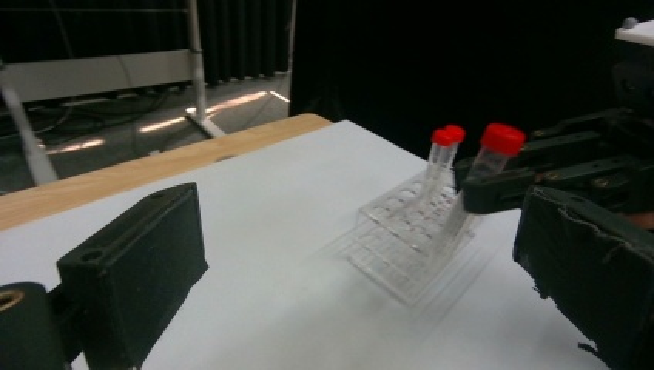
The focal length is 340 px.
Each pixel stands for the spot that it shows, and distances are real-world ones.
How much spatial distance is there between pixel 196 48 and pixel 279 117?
607 millimetres

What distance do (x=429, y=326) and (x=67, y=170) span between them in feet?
5.269

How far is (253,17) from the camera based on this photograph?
225.9cm

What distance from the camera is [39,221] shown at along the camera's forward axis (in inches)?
13.79

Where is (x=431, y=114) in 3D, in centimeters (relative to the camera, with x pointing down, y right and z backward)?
(-24.6, 36.7, -116.5)

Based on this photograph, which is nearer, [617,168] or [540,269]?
[540,269]

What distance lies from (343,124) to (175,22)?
174.2 centimetres

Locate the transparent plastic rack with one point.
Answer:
(409, 238)

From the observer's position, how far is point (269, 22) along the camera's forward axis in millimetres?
2354

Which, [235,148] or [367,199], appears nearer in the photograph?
[367,199]

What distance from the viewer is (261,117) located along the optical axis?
2.012 meters

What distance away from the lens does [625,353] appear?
61mm

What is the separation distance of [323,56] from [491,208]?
1.401 metres

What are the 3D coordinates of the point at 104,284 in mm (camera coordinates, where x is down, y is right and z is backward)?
(17, -38, -56)

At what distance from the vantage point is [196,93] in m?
1.745

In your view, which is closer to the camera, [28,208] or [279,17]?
[28,208]

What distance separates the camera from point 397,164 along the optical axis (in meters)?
0.545

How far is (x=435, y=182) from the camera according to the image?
374 mm
